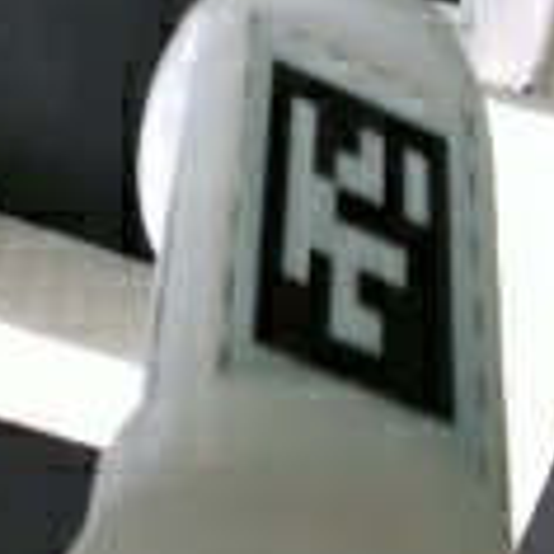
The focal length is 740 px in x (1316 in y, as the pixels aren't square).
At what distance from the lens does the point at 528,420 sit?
228 millimetres

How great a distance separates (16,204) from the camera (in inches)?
8.73

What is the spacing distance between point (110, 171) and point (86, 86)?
1.7cm

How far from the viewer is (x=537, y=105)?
0.15 meters

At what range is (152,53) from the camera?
8.26 inches

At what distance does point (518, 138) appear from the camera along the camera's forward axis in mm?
151

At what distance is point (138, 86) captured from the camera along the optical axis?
0.699ft

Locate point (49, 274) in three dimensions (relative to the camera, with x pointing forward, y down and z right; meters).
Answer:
(0.213, 0.000, -0.067)

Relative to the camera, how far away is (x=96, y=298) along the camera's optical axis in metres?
0.21

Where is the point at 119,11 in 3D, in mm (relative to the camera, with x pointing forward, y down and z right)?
(205, -42, -44)

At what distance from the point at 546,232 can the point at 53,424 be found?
134mm

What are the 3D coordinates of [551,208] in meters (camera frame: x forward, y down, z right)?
(0.157, -0.008, 0.055)

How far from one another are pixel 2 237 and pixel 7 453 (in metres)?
0.06

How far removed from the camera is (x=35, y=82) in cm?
21.0

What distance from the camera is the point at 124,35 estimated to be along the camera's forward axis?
0.21 metres

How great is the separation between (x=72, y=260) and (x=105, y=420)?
30mm
